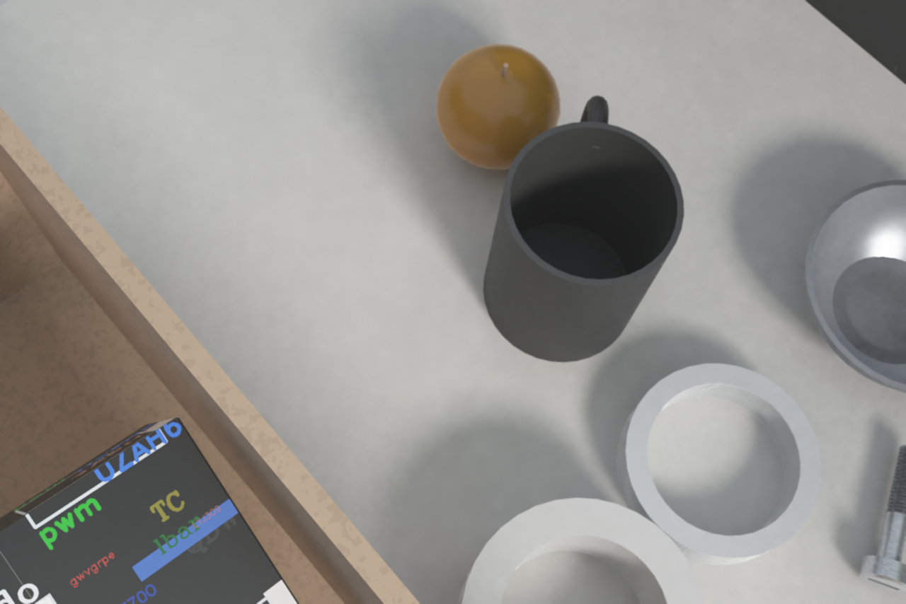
**Question:** I want to know how far the mug located at <580, 228> is from point <228, 57>.
**Answer:** 8.8 inches

**Question:** From where this photo was taken, how far away is the mug located at <580, 228>?
**Answer:** 23.9 inches

**Question:** How far is point <9, 475> away from point <900, 460>?
**Answer:** 17.4 inches

**Question:** What's the range from the camera to point <9, 475>?
**Answer:** 21.4 inches

**Question:** Estimate the distance that separates point <648, 204> and point <64, 525>.
**Answer:** 12.2 inches

**Question:** Estimate how far point <490, 221> lies from point <678, 552> in the physical scene.
**Answer:** 8.2 inches

